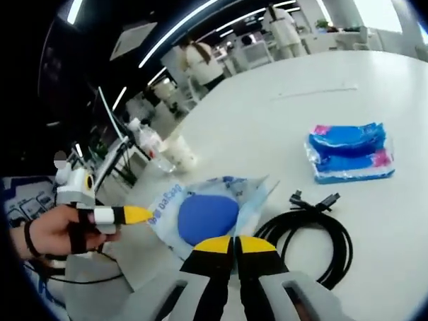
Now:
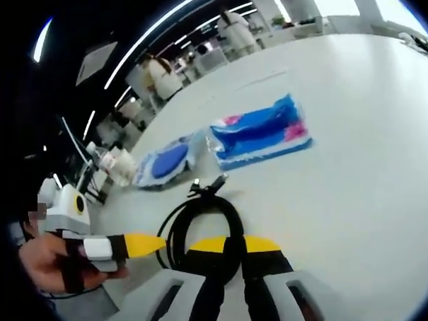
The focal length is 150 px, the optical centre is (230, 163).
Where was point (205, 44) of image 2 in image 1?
[249, 35]
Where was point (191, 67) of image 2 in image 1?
[230, 57]
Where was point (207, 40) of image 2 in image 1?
[251, 32]
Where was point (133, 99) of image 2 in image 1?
[167, 80]
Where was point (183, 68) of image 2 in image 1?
[223, 56]
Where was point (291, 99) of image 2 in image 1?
[383, 128]
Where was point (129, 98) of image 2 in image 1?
[162, 79]
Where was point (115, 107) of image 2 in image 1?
[148, 86]
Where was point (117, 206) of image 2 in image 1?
[157, 194]
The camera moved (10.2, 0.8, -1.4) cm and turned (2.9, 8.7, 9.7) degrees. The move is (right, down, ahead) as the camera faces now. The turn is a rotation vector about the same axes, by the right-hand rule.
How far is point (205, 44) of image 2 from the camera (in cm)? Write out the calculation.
Same point in image 1: (249, 35)
Lens distortion: too large to triangulate
Depth by eye ≈ 223.9 cm
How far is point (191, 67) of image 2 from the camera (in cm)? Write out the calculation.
Same point in image 1: (230, 57)
Lens distortion: too large to triangulate
Depth by eye ≈ 285.3 cm
